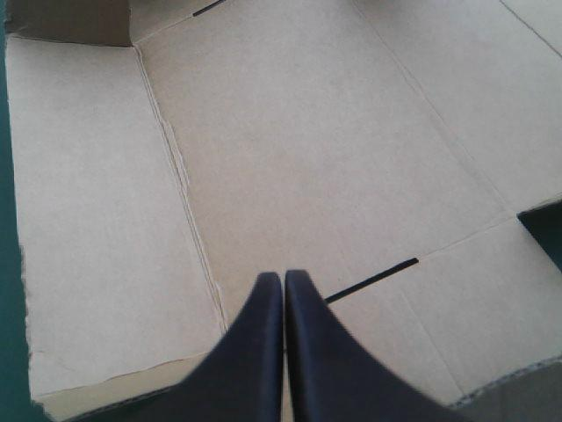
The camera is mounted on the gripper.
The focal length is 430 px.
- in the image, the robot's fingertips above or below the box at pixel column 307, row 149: below
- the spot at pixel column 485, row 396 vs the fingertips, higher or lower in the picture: lower
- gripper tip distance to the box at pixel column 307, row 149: 22.5cm
